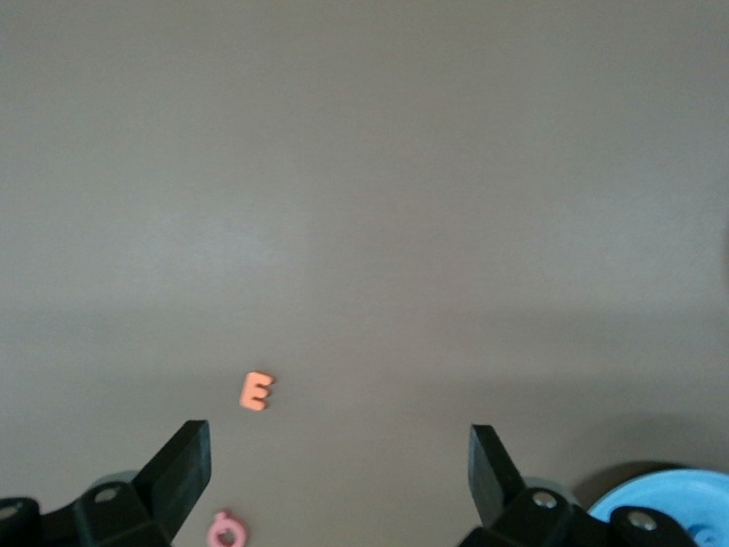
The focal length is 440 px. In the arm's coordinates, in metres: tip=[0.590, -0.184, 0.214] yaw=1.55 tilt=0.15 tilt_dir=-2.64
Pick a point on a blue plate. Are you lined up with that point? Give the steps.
Blue plate: pixel (691, 496)
Spot straight below the gripper: (375, 359)
Offset right in the image ≈ 0.254 m
Offset up in the image ≈ -0.110 m
Image right, in the arm's axes = (cos(yaw), sin(yaw)) = (cos(1.55), sin(1.55)) = (0.021, 1.000)
Image up, in the arm's axes = (-sin(yaw), cos(yaw)) = (-1.000, 0.021)
Move = offset right × image right + offset up × image up = 0.254 × (0.021, 1.000) + (-0.110) × (-1.000, 0.021) = (0.115, 0.252) m
New position = tip + move = (0.590, -0.184) + (0.115, 0.252) = (0.705, 0.068) m
Distance to move = √(0.115² + 0.252²) = 0.277 m
Lined up (within 0.02 m)? 0.277 ≥ 0.02, so no
